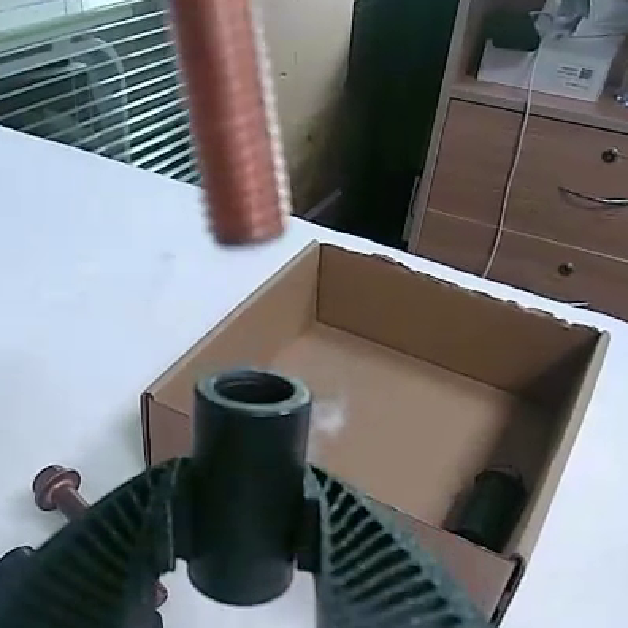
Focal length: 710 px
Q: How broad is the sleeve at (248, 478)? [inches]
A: ~0.8 in
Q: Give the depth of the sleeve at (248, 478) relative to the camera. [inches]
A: ~4.7 in
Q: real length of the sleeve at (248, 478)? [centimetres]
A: ~4.3 cm
